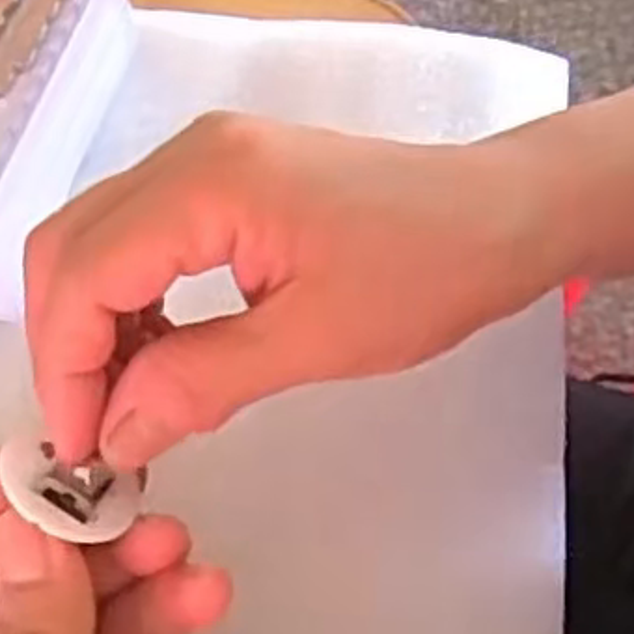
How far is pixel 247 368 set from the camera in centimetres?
24.8

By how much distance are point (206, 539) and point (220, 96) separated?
16.6 cm

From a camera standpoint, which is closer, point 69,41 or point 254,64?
point 69,41

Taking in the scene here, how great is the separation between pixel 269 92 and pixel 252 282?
173 mm

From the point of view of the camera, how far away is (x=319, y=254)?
0.24 meters

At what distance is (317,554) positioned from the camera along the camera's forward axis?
328mm

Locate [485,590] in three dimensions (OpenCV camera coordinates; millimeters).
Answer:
(45, 73, 326)

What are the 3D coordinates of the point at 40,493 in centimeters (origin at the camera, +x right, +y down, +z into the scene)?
(-6.1, 3.8, 25.4)

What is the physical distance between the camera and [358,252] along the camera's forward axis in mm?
247

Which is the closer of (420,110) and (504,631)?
(504,631)

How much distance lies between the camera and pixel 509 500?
0.34m

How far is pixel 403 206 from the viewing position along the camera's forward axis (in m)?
0.25

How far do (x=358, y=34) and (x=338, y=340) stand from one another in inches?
8.16

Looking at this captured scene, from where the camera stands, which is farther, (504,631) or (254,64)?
(254,64)

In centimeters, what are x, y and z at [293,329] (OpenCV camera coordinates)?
(-0.5, 0.2, 24.7)

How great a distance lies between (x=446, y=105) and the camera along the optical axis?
0.41 meters

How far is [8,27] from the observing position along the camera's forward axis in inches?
14.83

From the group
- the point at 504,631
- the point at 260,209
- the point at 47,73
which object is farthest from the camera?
the point at 47,73

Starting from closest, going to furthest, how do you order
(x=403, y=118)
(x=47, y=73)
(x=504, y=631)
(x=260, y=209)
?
(x=260, y=209), (x=504, y=631), (x=47, y=73), (x=403, y=118)

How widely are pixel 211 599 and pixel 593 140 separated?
14.5 centimetres

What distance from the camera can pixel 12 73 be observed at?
1.206 ft

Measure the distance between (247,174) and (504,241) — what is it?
6.2cm
